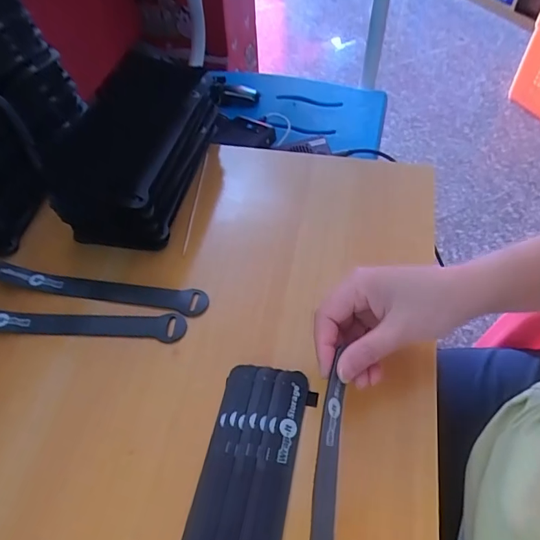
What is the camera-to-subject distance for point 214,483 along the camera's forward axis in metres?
0.310

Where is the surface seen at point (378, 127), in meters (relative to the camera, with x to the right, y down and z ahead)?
(0.196, -0.256, 0.805)

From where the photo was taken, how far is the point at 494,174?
136.2cm

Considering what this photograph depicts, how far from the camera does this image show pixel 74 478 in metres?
0.320

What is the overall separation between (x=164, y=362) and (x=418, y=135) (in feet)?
4.683

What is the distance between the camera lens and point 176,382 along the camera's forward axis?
356 millimetres

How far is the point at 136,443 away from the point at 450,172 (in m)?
1.251

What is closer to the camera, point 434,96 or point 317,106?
point 317,106

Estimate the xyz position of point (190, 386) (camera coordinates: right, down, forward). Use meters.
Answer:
(-0.063, 0.092, 0.354)

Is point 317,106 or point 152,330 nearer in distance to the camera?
point 152,330

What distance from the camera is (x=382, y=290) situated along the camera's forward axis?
0.300 m

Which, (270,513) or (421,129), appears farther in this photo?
(421,129)

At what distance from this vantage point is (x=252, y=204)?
547 millimetres

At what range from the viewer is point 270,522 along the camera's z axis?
29.5cm

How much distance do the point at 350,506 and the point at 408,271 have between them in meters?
0.226

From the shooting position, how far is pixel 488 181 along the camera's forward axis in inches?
52.02

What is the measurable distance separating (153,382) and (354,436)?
0.185 m

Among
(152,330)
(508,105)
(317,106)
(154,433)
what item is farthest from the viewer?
(508,105)

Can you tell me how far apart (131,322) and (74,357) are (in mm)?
54

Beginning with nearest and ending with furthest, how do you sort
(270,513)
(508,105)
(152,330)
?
1. (270,513)
2. (152,330)
3. (508,105)

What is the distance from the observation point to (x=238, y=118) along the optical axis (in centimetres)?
75.9

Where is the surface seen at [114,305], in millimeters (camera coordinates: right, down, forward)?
(-142, 32, 409)

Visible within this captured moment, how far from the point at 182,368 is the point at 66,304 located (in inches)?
5.49
